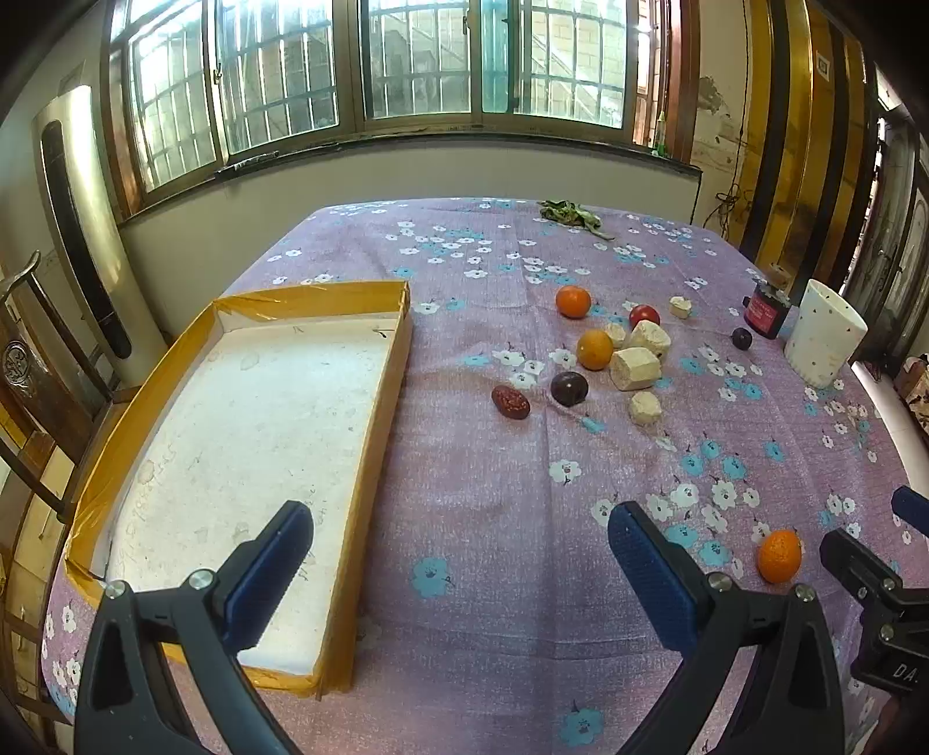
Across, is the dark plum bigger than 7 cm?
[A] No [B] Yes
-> [A] No
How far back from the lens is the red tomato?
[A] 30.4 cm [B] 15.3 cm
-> [A] 30.4 cm
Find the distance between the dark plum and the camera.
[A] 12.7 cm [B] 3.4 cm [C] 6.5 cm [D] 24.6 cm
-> [D] 24.6 cm
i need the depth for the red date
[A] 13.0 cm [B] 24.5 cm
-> [B] 24.5 cm
